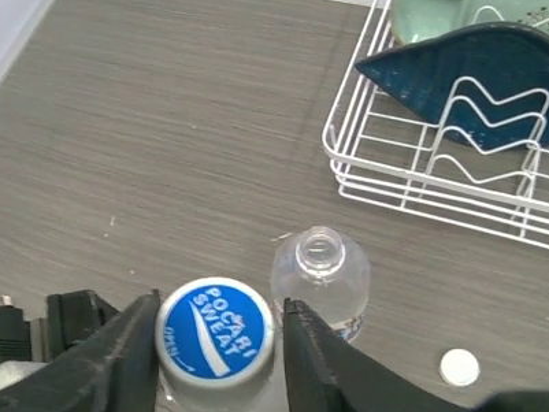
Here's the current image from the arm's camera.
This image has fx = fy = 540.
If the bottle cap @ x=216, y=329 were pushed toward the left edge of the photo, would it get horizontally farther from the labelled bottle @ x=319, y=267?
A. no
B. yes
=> B
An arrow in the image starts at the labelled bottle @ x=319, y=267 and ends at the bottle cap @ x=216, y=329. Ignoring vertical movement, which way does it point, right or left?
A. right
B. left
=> B
